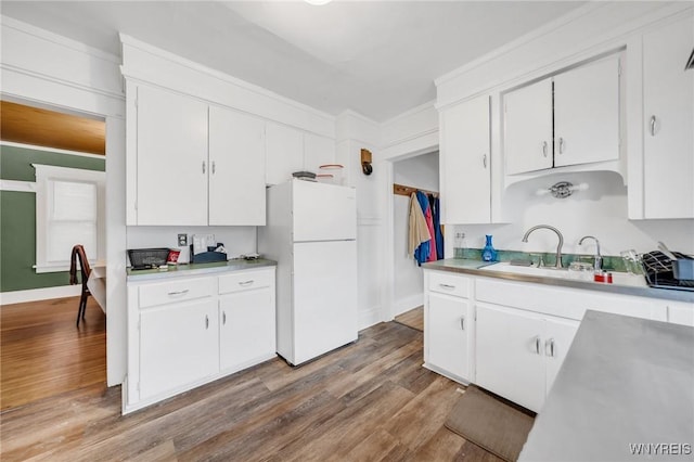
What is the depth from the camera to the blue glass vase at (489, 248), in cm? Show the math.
Edge pixels: (489, 234), (488, 262)
True span across the line of sight ~ 25.2 cm
Span in pixels = sqrt((489 - 488)**2 + (262 - 234)**2) = 28 px
Focal length ~ 260 px
Distance from the camera = focal length * true span / span in pixels = 260 * 25.2 / 28 = 234.0 cm
